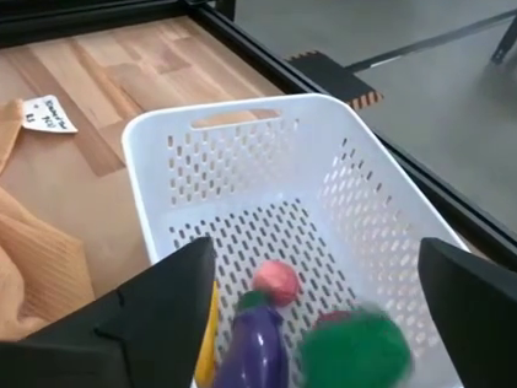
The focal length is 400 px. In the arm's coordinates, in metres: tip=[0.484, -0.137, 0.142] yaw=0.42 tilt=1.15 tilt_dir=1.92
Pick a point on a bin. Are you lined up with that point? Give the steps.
Bin: at (256, 113)
Going straight down, the gripper lands at: (275, 386)
Offset right in the picture ≈ -0.023 m
Offset up in the picture ≈ 0.154 m
Picture right, in the arm's axes = (cos(yaw), sin(yaw)) = (cos(0.42), sin(0.42)) = (0.913, 0.408)
Picture up, in the arm's axes = (-sin(yaw), cos(yaw)) = (-0.408, 0.913)
Move = offset right × picture right + offset up × picture up = -0.023 × (0.913, 0.408) + 0.154 × (-0.408, 0.913) = (-0.084, 0.131) m
New position = tip + move = (0.484, -0.137) + (-0.084, 0.131) = (0.400, -0.006) m
Length of the move = √((-0.084)² + 0.131²) = 0.156 m
Lined up (within 0.02 m)? 0.156 ≥ 0.02, so no
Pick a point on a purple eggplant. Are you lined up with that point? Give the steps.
Purple eggplant: at (256, 350)
Going straight down, the gripper lands at: (275, 386)
Offset right in the picture ≈ -0.010 m
Offset up in the picture ≈ 0.013 m
Picture right, in the arm's axes = (cos(yaw), sin(yaw)) = (cos(0.42), sin(0.42)) = (0.913, 0.408)
Picture up, in the arm's axes = (-sin(yaw), cos(yaw)) = (-0.408, 0.913)
Move = offset right × picture right + offset up × picture up = -0.010 × (0.913, 0.408) + 0.013 × (-0.408, 0.913) = (-0.014, 0.008) m
New position = tip + move = (0.484, -0.137) + (-0.014, 0.008) = (0.470, -0.129) m
Length of the move = √((-0.014)² + 0.008²) = 0.016 m
Lined up (within 0.02 m)? 0.016 < 0.02, so yes
